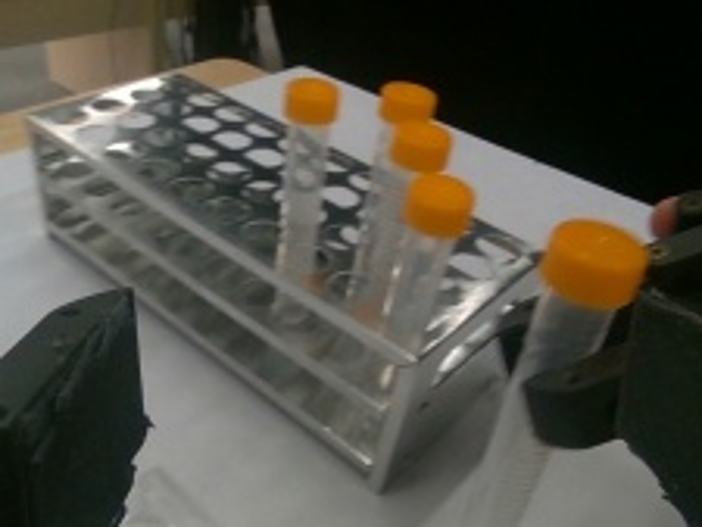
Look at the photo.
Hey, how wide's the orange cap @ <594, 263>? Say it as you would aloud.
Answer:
two centimetres
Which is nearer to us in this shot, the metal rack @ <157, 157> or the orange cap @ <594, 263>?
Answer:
the orange cap
